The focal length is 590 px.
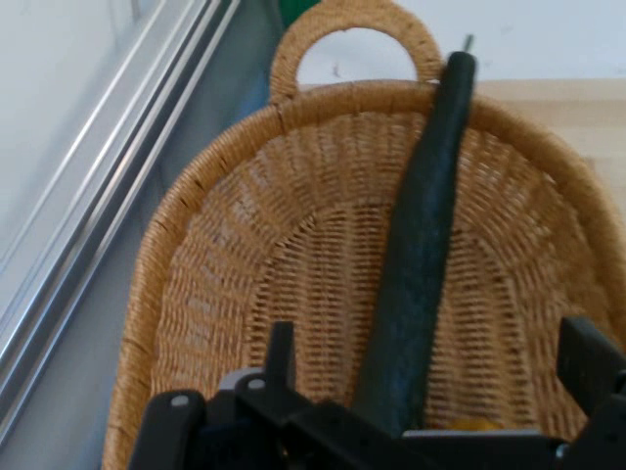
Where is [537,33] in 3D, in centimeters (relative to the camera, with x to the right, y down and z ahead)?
(18.3, -16.4, 48.7)

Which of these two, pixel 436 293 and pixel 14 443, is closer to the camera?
pixel 436 293

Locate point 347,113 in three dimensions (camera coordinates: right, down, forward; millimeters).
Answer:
(22, -78, 380)

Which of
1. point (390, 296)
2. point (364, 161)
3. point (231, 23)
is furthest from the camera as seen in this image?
point (231, 23)

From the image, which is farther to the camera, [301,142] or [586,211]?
[301,142]

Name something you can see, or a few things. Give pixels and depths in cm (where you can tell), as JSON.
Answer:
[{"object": "cucumber", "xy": [415, 264], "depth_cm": 31.4}, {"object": "basket", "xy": [216, 293], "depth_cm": 37.1}, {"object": "fruit", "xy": [473, 424]}]

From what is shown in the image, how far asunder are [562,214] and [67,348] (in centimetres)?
38.3

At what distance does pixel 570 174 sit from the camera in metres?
0.32

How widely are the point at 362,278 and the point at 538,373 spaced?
0.378ft

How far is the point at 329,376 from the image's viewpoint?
349 mm

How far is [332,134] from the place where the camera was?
1.276ft

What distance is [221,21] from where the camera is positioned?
638mm

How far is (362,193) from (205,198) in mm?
107

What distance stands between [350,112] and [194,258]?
136mm

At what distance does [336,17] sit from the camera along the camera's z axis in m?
0.34

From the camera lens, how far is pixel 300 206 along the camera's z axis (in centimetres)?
40.3

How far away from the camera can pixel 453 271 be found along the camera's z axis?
368 mm

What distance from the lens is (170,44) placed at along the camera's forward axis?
581 mm
